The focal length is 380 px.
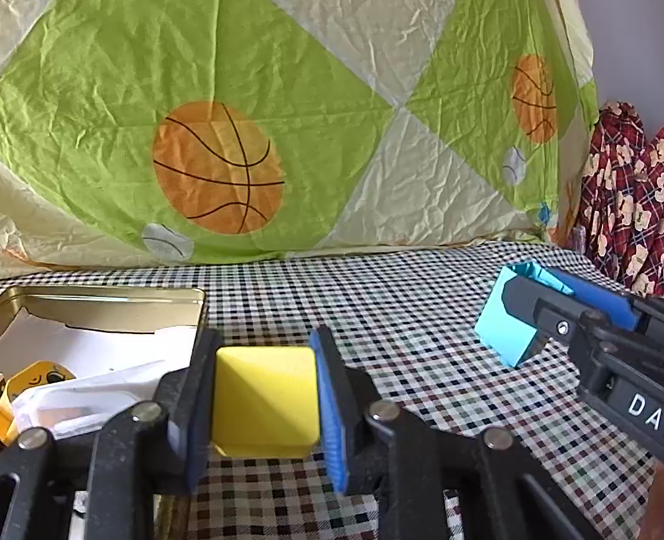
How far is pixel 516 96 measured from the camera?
54.9 centimetres

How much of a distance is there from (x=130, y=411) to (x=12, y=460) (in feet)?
0.10

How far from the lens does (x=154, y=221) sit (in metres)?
0.41

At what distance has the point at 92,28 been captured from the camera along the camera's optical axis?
288 millimetres

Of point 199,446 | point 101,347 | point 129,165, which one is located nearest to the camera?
point 199,446

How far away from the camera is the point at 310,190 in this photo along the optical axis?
0.46 metres

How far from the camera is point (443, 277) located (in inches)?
19.12

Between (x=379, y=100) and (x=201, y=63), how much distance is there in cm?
22.9

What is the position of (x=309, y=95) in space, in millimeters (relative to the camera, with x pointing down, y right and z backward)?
(-208, -21, -421)

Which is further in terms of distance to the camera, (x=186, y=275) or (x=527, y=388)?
(x=186, y=275)

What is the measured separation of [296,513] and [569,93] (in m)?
0.85

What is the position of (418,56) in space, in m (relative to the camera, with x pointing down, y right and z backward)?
(-0.289, 0.131, -0.458)

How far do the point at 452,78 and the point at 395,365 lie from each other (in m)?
0.42

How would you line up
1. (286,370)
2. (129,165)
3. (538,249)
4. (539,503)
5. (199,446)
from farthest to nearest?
(538,249) → (129,165) → (286,370) → (199,446) → (539,503)

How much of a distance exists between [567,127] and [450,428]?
0.71 metres

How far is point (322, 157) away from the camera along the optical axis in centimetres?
45.5

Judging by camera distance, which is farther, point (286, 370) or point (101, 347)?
point (101, 347)

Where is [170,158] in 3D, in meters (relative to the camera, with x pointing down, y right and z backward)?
(-0.125, -0.178, -0.383)

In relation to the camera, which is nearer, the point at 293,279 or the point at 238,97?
the point at 238,97

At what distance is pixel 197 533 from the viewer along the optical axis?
0.15m

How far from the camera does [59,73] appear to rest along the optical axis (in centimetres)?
29.4

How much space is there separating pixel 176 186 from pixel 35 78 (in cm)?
21.7

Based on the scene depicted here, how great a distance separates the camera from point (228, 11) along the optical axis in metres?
0.35
